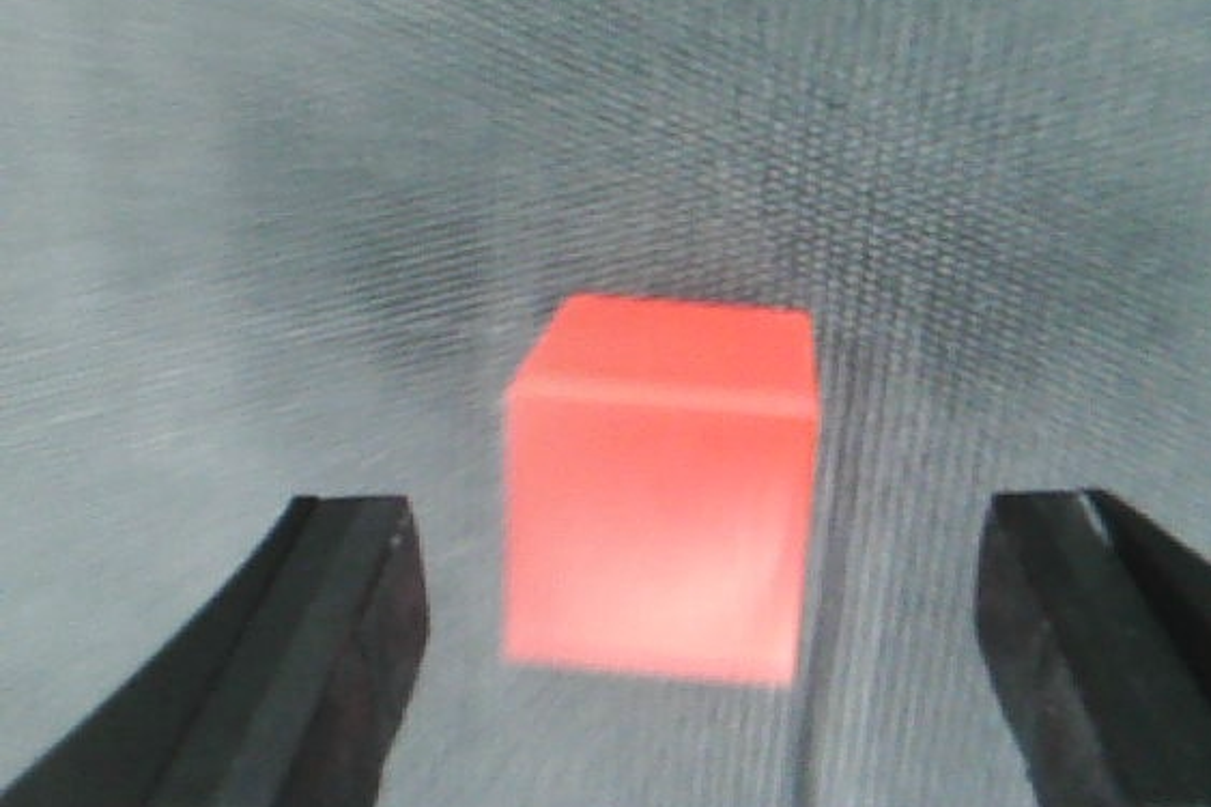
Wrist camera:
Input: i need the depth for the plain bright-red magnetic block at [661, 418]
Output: approximately 0.113 metres
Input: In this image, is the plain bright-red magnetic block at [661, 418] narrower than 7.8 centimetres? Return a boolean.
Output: true
